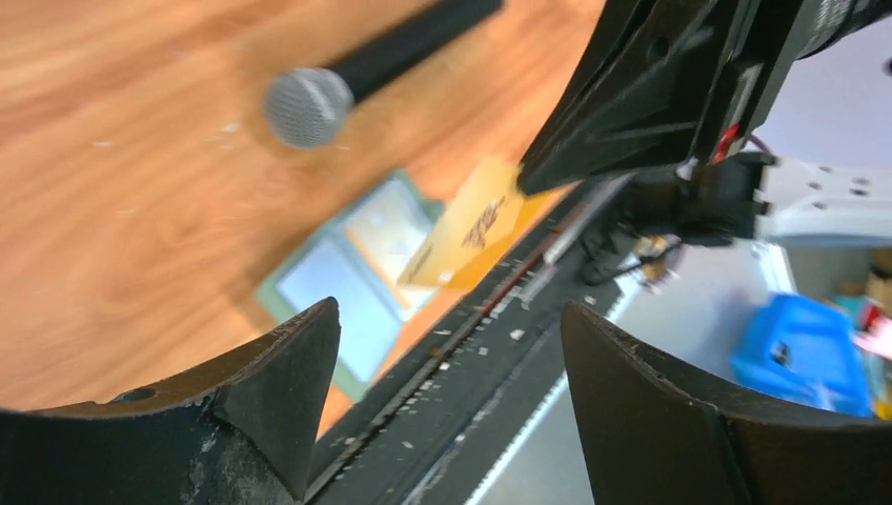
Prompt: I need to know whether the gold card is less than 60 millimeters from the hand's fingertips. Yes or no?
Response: No.

